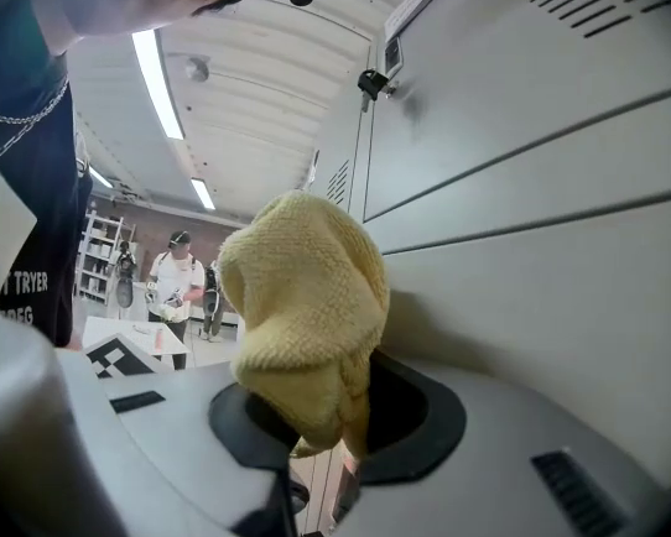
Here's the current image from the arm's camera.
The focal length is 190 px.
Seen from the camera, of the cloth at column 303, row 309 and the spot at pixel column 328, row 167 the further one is the spot at pixel column 328, row 167.
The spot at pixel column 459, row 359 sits 0.063 m from the camera.
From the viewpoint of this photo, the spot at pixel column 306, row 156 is 2.134 m away.
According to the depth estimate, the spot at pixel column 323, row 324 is 0.070 m from the camera.
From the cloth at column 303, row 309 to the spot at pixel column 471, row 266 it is 0.069 m.
